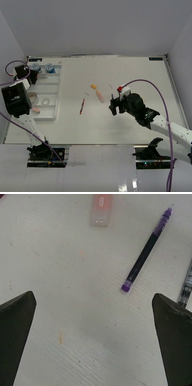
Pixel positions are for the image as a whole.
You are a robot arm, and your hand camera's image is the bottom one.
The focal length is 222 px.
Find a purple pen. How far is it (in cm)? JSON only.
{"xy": [148, 250], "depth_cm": 26.0}
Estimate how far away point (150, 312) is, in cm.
25.5
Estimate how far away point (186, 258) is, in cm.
26.2
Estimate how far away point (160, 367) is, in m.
0.244
